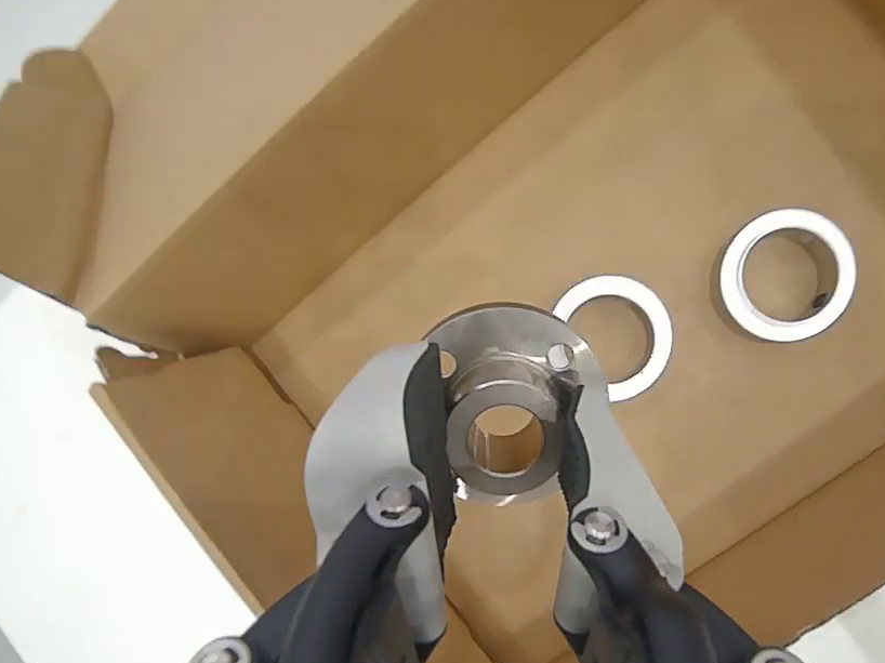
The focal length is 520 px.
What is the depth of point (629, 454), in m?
0.105
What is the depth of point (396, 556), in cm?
7.7
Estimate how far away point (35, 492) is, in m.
0.276
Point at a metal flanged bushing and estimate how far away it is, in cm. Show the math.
Position in the image: (814, 233)
Edge pixels: (720, 275), (856, 275)
Apparent span = 856 − 720 = 136 px
True span ≈ 5.0 cm
Distance from the camera = focal length × true span ÷ apparent span = 520 × 5.0 ÷ 136 = 19.1 cm
